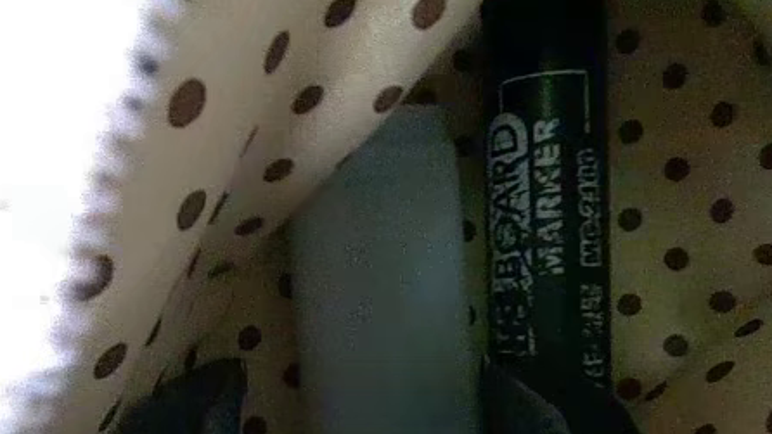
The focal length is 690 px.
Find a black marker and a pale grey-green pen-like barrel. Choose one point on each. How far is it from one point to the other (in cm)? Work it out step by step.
Black marker: at (544, 168), depth ≈ 10.6 cm
Pale grey-green pen-like barrel: at (386, 429), depth ≈ 9.8 cm
Gap across the image ≈ 4.7 cm
Depth gap = 10.6 - 9.8 = 0.8 cm
Distance = √(gap across the image² + depth gap²) = √(4.7² + 0.8²) = 4.8 cm
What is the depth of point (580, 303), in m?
0.105
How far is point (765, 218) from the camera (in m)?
0.102
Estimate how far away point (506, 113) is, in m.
0.108
